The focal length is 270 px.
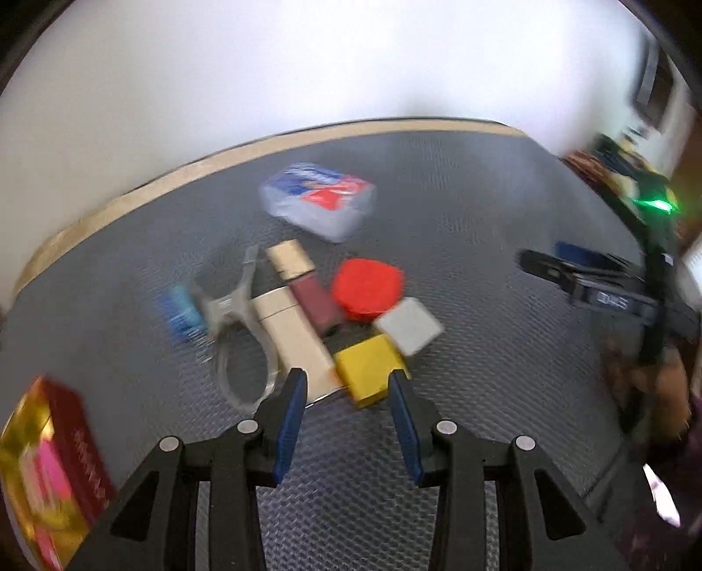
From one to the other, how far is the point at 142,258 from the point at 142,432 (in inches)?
7.23

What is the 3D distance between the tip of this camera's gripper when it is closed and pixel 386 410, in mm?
52

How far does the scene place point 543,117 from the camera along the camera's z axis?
509 mm

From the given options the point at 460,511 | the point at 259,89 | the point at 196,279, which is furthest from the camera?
the point at 259,89

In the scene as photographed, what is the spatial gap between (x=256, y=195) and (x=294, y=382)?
24.1 centimetres

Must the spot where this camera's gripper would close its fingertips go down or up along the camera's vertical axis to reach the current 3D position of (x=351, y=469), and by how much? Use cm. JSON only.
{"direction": "down", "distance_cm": 6.6}

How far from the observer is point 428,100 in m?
0.440

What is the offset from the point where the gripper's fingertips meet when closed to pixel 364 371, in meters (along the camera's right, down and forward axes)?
(0.010, 0.004, 0.018)

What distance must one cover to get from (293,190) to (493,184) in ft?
0.852

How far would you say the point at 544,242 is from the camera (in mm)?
244

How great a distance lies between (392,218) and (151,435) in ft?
0.933

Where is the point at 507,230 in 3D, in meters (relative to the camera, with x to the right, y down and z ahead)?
(0.175, -0.078, 0.250)

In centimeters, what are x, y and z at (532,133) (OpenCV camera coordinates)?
(57.3, -52.1, 56.3)

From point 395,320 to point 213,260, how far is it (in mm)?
172

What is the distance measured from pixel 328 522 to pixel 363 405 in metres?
0.080

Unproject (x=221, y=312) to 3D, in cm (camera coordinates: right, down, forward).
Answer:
(-8.8, 0.7, 17.6)

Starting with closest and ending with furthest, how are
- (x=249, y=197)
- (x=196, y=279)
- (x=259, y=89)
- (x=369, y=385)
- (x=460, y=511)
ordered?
(x=460, y=511)
(x=369, y=385)
(x=196, y=279)
(x=249, y=197)
(x=259, y=89)

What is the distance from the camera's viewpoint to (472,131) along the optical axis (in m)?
0.399

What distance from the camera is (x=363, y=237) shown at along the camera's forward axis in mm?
240

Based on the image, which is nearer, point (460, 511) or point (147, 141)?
point (460, 511)

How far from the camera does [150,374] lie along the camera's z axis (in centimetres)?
16.7

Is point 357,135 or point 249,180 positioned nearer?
point 249,180

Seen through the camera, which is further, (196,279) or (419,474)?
(196,279)

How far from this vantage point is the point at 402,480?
136 mm

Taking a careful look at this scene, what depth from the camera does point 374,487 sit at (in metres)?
0.134

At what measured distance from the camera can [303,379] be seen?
108 millimetres

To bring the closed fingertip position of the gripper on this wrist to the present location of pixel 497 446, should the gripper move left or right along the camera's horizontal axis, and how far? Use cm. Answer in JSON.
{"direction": "right", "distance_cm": 4.9}
